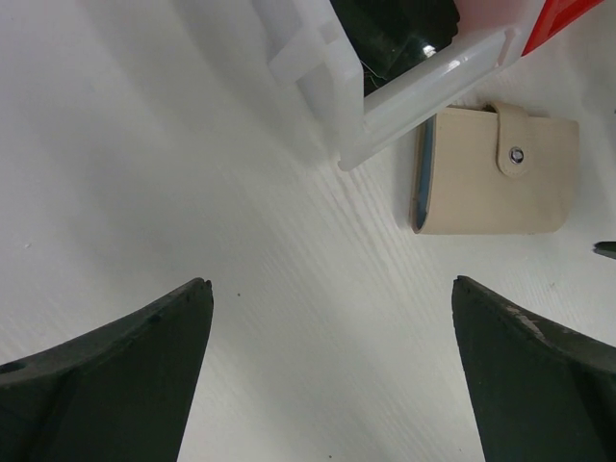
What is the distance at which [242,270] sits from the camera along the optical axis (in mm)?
230

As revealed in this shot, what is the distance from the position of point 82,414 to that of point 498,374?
9.2 cm

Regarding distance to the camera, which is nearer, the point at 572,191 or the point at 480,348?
the point at 480,348

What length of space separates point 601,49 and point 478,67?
13.6cm

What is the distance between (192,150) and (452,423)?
25.1 cm

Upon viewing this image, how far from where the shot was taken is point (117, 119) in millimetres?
202

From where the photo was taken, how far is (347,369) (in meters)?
0.258

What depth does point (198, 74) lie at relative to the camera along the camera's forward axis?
208 mm

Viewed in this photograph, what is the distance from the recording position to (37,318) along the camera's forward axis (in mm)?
207

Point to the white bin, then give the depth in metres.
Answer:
(402, 87), 0.198 metres

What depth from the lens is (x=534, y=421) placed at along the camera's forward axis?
8.4 centimetres

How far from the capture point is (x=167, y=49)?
203 millimetres

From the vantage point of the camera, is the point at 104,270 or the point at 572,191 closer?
the point at 104,270

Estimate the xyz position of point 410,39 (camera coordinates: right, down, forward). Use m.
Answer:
(0.054, -0.100, 0.214)

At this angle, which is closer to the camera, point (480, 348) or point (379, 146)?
point (480, 348)

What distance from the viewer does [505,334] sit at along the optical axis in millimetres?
97

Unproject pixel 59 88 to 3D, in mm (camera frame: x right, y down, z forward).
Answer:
(-112, -64, 194)

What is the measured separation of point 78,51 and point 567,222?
1.037 ft
